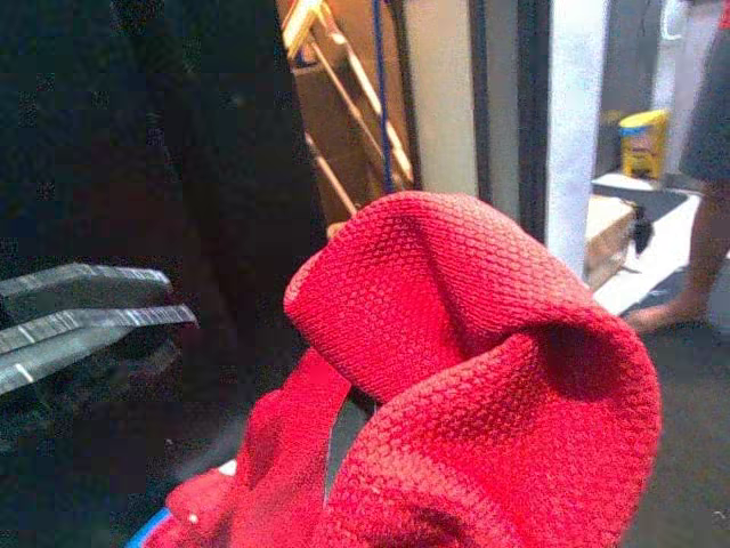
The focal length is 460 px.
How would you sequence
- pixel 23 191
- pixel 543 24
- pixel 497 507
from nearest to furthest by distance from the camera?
pixel 497 507, pixel 23 191, pixel 543 24

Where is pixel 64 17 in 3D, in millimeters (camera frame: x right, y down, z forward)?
(-202, -167, 305)

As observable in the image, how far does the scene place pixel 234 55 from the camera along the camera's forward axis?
385 millimetres

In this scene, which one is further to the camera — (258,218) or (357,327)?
(258,218)

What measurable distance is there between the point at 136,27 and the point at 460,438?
0.381 meters

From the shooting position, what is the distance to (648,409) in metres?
0.062

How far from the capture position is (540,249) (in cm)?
6.7

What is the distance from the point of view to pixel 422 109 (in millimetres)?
1065

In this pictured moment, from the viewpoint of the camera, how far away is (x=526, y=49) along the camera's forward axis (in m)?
0.937

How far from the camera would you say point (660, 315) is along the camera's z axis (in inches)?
46.17

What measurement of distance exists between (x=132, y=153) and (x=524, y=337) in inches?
14.39

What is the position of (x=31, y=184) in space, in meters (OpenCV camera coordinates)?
(-0.232, -0.058, 0.315)

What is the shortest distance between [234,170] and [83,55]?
13.5 cm

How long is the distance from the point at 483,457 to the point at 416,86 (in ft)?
3.589

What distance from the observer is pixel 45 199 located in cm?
32.2

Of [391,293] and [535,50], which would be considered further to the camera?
[535,50]

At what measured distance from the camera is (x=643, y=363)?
62mm

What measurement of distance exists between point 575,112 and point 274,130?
0.878 meters

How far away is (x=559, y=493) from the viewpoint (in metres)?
0.063

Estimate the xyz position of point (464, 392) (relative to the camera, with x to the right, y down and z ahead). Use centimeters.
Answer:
(1.3, 1.7, 6.2)

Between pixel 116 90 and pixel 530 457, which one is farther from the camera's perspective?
pixel 116 90

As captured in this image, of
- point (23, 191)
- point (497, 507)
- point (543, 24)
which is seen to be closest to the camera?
point (497, 507)
